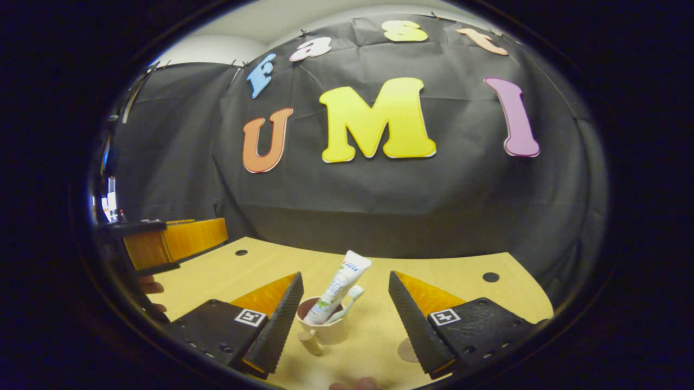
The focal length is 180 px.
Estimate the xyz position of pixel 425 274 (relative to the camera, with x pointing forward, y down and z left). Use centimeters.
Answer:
(37.5, 21.5, -19.7)

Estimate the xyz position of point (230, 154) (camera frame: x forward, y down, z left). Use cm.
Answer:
(70.8, -26.3, 59.3)

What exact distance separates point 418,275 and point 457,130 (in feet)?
1.502

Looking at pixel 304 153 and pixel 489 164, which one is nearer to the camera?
pixel 489 164

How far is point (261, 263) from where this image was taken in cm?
48.9

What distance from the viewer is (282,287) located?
0.113 m

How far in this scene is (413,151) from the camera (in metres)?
0.447

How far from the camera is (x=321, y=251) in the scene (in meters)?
0.575

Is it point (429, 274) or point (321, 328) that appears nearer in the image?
point (321, 328)

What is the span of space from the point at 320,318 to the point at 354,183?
41.0cm

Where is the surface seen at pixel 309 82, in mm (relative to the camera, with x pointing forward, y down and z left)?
(526, -529, 152)

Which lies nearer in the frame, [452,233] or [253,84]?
[452,233]

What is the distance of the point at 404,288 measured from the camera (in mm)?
109

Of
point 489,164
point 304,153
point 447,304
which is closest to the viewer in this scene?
point 447,304

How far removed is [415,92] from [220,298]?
0.860 m

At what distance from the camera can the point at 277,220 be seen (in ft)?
2.001

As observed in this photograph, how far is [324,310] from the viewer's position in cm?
19.3

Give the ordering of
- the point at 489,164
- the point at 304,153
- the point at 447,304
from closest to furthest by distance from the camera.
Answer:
the point at 447,304, the point at 489,164, the point at 304,153

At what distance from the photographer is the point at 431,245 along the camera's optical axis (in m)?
0.454

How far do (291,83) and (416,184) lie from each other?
68.5 centimetres

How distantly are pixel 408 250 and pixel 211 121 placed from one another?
4.239 feet

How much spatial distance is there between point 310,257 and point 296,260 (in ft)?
0.155

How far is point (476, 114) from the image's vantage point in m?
0.343
